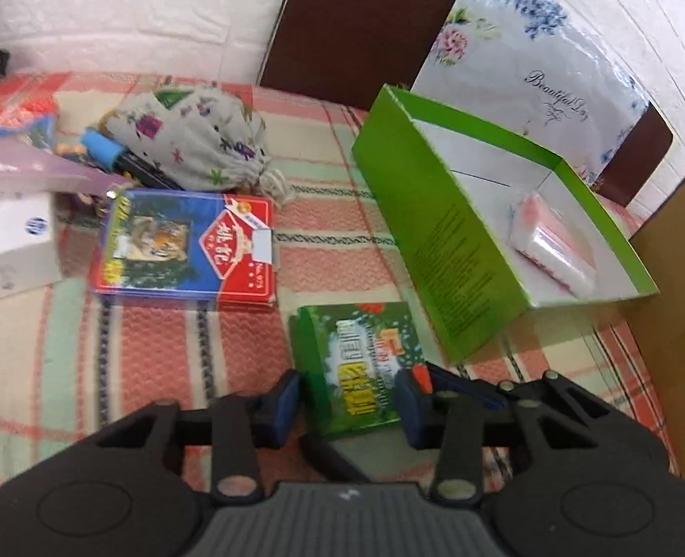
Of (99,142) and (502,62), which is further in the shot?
(502,62)

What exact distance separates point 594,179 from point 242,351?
0.731 m

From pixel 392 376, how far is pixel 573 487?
0.336ft

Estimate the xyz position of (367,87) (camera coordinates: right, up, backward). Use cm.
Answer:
(2.8, 21.9, -38.8)

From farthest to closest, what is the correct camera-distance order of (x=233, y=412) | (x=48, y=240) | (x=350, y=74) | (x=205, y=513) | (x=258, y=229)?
1. (x=350, y=74)
2. (x=258, y=229)
3. (x=48, y=240)
4. (x=233, y=412)
5. (x=205, y=513)

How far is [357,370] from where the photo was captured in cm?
14.7

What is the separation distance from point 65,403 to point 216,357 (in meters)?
0.074

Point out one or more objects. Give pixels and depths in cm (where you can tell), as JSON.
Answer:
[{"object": "floral bag", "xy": [546, 60], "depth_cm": 38.2}, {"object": "small green card box", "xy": [356, 365], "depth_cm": 14.9}, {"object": "green open box", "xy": [456, 250], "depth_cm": 20.0}, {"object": "floral drawstring pouch", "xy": [196, 135], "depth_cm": 18.3}, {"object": "white box", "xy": [2, 240]}, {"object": "blue-capped marker", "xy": [107, 150], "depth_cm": 19.3}]

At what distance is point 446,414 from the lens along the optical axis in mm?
100

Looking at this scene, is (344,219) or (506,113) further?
(506,113)

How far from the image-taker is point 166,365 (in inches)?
5.80

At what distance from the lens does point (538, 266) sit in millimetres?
314

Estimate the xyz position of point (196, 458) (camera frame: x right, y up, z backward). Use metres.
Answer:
(-0.058, -0.070, -0.126)

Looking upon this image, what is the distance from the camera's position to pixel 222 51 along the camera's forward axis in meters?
0.330

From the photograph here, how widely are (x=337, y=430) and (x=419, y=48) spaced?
0.395 metres

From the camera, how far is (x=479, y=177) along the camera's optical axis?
37.7cm

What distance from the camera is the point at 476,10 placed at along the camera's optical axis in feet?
1.044

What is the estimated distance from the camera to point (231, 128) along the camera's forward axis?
0.626 feet
